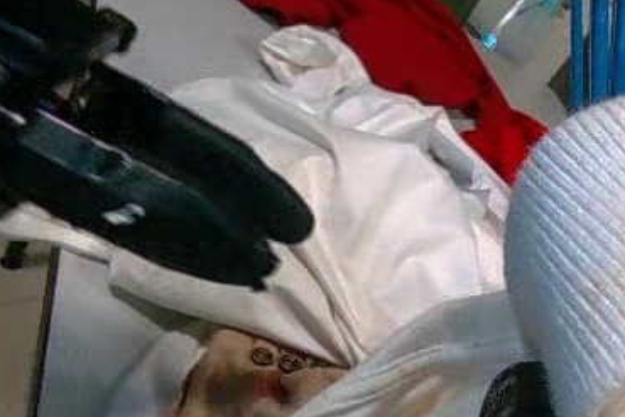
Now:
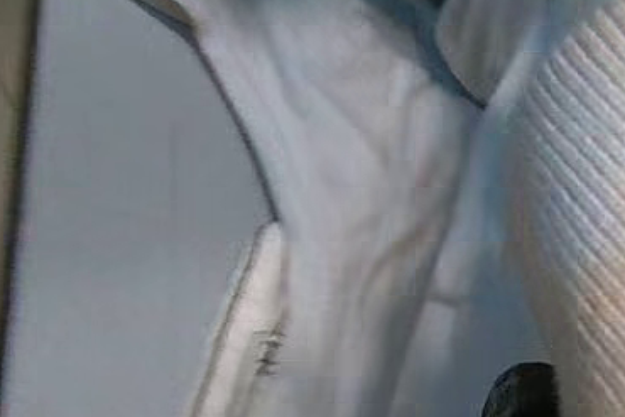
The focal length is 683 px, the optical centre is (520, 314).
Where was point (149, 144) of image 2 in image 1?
out of view
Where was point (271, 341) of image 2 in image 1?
out of view
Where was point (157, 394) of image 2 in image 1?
out of view
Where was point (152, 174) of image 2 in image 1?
out of view
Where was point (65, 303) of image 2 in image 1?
out of view
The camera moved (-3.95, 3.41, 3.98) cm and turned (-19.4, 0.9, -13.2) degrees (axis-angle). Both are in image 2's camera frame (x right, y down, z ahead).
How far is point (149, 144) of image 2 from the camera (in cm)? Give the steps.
In image 1: out of view, so can't triangulate
Estimated depth ≈ 24.5 cm
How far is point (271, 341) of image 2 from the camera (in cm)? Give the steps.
In image 1: out of view, so can't triangulate
Estimated depth ≈ 24.2 cm
